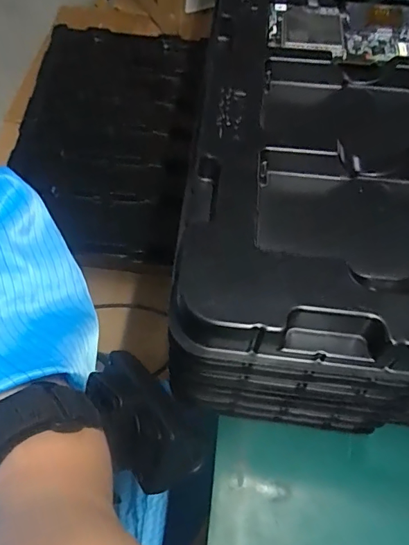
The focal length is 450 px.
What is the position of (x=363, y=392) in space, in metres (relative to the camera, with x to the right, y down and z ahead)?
(0.079, 0.060, 0.226)

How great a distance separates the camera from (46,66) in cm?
88.1

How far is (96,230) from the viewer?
67.8 cm

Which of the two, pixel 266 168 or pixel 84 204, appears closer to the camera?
pixel 266 168

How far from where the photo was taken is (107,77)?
0.88m

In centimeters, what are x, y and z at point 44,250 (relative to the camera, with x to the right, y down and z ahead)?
(-8.7, -1.2, 24.3)

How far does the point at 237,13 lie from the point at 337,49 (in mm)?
74

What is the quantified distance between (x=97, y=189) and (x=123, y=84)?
0.27m

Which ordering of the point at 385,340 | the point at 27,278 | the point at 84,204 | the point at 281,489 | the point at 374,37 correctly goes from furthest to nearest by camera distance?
the point at 84,204
the point at 374,37
the point at 281,489
the point at 27,278
the point at 385,340

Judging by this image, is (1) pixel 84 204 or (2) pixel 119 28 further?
(2) pixel 119 28

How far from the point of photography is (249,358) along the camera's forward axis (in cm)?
20.5

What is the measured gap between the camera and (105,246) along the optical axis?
2.171ft

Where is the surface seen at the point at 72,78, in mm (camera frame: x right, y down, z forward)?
(-247, -358, 856)

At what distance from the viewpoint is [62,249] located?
10.11 inches

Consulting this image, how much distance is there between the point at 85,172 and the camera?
0.73 meters

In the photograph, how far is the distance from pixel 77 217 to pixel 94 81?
1.060 feet

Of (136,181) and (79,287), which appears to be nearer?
(79,287)

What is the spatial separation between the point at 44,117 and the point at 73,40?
0.24 metres

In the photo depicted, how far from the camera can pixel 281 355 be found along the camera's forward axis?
0.663 feet

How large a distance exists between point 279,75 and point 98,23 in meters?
0.80

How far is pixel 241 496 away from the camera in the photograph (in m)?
0.25

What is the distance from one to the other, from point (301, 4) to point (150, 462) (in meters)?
0.34

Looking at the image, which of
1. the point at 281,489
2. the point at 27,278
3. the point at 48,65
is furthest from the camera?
the point at 48,65
